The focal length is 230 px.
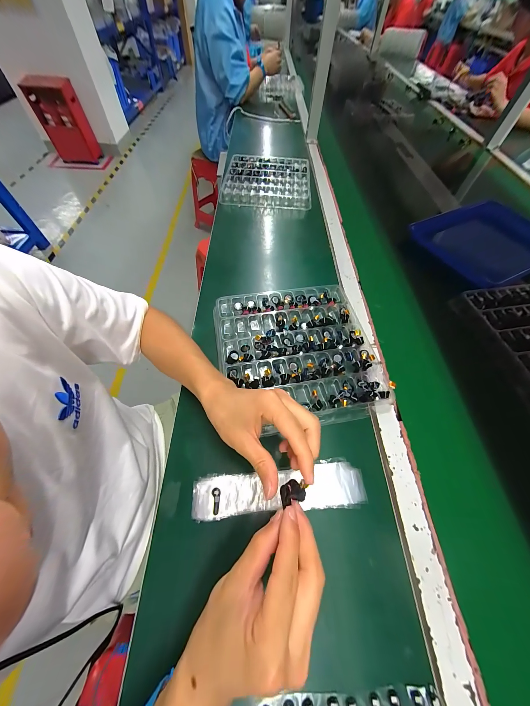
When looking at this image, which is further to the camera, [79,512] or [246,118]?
[246,118]

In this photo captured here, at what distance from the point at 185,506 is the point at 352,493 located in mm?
215

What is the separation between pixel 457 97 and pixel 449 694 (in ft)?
7.262

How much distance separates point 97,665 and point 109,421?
0.446 meters

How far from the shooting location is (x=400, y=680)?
22.5 centimetres

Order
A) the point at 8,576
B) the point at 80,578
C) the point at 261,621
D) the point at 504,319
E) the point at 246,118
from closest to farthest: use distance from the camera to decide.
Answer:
the point at 261,621 < the point at 8,576 < the point at 80,578 < the point at 504,319 < the point at 246,118

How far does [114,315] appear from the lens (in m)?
0.326

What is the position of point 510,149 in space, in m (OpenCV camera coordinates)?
(1.230, -1.024, 1.179)

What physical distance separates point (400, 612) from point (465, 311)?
49.4cm

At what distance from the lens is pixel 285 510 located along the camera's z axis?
0.198 metres

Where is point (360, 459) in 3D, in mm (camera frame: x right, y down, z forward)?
(135, 150, 330)

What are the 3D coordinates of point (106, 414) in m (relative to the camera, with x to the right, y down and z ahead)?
(-0.234, 0.091, 0.347)

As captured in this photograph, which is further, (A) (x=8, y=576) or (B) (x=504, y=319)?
(B) (x=504, y=319)

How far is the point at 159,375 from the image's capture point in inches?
34.00

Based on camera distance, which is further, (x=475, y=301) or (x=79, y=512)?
(x=475, y=301)

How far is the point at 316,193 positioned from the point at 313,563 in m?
0.814

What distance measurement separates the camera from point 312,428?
0.238 meters

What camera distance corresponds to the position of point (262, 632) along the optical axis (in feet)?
0.489

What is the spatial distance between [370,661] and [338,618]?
3.9 cm

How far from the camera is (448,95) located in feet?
4.233

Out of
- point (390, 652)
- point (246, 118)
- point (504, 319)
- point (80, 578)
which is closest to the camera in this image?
point (390, 652)

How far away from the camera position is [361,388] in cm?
36.5

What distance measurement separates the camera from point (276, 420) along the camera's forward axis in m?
0.221
